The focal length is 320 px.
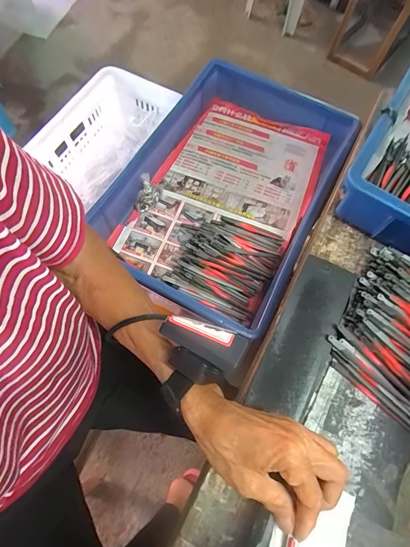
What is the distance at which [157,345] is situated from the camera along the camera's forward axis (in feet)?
0.922

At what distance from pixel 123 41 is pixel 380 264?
151.5 cm

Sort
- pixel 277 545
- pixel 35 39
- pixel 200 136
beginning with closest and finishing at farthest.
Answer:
pixel 277 545, pixel 200 136, pixel 35 39

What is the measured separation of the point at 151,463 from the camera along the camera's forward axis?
845 mm

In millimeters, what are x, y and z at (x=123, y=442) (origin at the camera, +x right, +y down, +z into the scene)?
(-217, 451, 855)

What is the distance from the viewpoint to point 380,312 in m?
0.332

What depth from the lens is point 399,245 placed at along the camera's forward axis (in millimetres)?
383

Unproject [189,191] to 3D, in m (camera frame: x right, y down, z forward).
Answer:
(-0.026, -0.139, 0.538)

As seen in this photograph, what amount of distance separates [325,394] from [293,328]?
0.073 metres

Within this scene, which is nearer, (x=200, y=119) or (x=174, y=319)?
(x=174, y=319)

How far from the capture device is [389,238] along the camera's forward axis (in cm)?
38.1

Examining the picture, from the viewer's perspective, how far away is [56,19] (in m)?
1.400

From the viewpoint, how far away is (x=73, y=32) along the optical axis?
1424mm

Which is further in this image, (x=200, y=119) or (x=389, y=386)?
(x=200, y=119)

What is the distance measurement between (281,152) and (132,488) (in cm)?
87.1

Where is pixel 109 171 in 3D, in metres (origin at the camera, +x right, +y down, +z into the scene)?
(-0.209, -0.224, 0.701)

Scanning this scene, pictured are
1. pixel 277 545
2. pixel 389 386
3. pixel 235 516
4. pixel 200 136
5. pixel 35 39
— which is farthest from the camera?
pixel 35 39

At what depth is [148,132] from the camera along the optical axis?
2.337ft

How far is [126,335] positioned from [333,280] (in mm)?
235

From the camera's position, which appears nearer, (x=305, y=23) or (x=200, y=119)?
(x=200, y=119)

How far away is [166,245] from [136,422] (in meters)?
0.275

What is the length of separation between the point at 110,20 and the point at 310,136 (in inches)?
52.21

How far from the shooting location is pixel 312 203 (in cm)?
50.4
